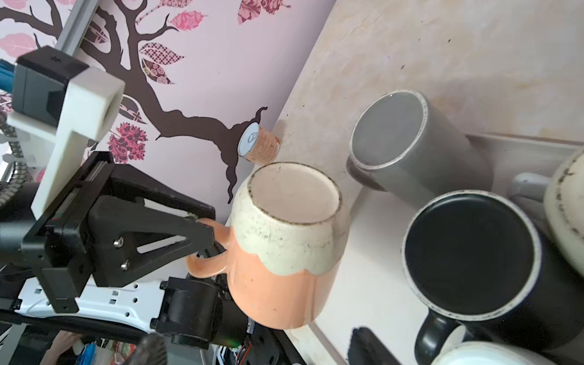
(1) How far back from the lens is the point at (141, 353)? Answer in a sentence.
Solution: The range from the camera to the point at (141, 353) is 7.7 cm.
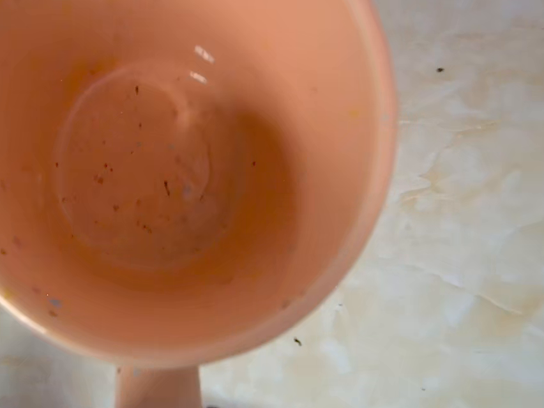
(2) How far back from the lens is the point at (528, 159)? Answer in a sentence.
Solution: The range from the camera to the point at (528, 159) is 37.1 cm.
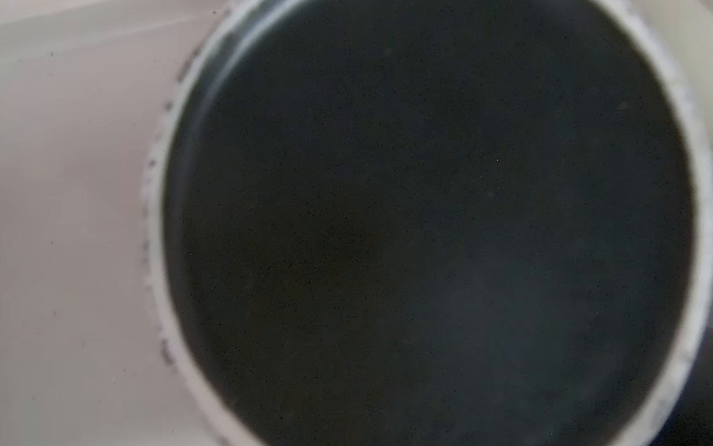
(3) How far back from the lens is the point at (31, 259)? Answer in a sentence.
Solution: The range from the camera to the point at (31, 259) is 14.7 cm.
